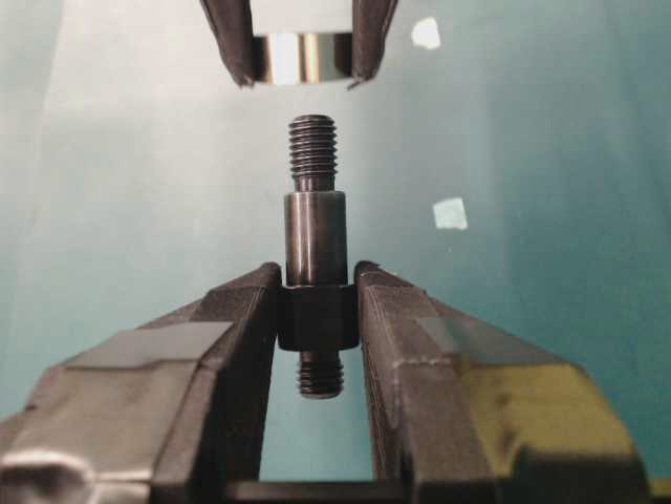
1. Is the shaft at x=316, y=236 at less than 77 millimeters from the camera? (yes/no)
No.
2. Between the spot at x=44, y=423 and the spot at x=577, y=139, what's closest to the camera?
The spot at x=44, y=423 sits closer.
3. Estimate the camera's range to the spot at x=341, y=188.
Approximately 275 millimeters.
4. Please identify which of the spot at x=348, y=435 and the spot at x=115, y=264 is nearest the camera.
The spot at x=348, y=435, I think.
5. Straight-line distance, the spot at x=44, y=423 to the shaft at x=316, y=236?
Just about 95 millimeters.
